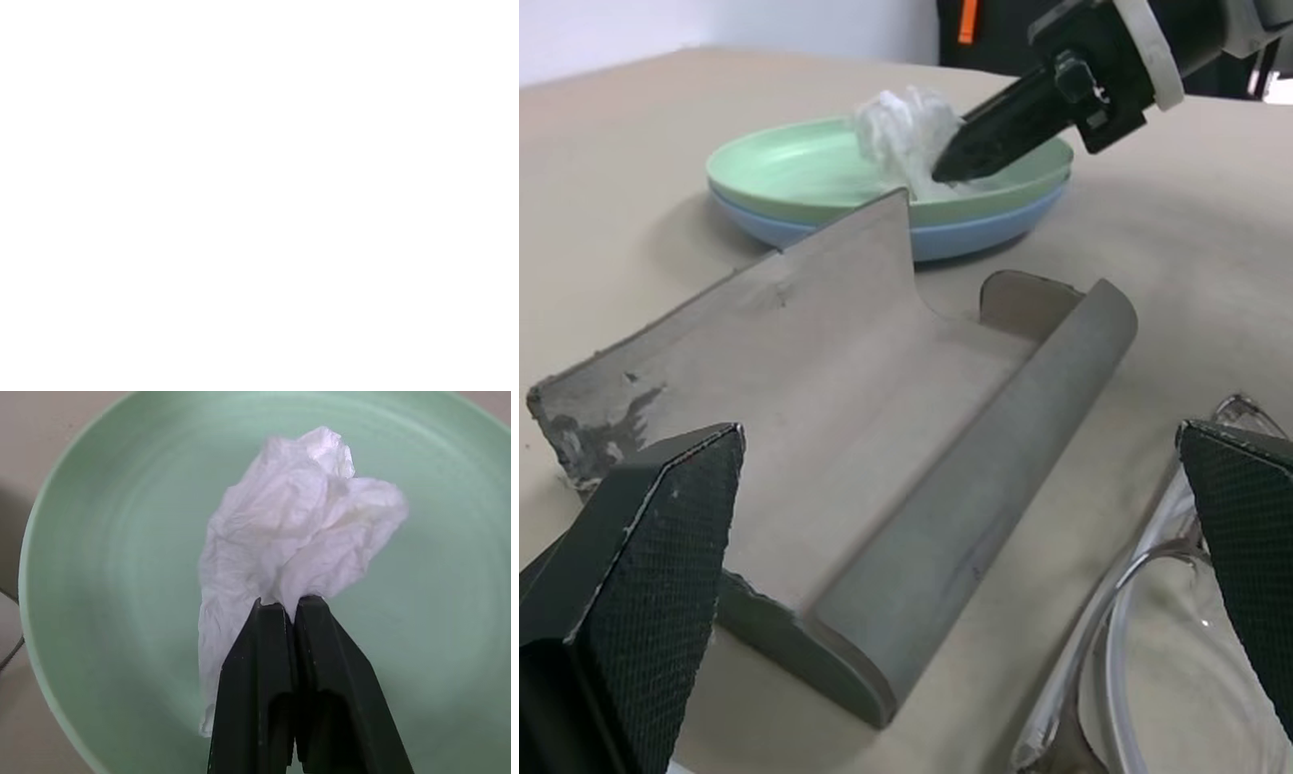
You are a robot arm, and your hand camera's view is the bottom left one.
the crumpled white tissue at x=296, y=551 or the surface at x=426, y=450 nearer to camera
That would be the crumpled white tissue at x=296, y=551.
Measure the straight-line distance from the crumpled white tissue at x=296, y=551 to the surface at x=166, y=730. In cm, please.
Best guess: 7 cm.
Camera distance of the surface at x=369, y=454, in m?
0.16 m, roughly.
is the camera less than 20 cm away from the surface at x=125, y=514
Yes.
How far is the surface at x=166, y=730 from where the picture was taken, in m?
Its depth is about 0.10 m.
